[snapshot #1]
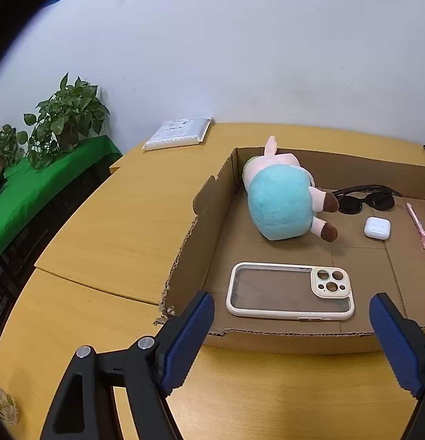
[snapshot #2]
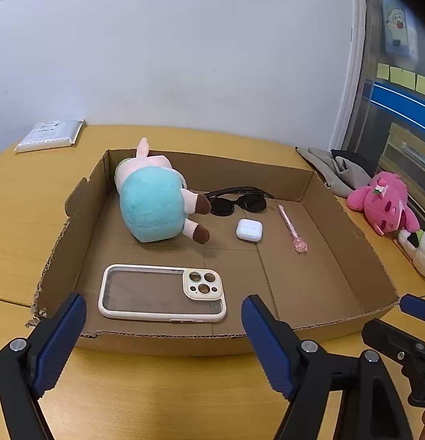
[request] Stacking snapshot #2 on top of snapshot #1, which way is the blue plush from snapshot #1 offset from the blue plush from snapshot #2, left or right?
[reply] Right.
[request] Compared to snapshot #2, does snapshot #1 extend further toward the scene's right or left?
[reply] Left.
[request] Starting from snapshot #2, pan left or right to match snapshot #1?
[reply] Left.
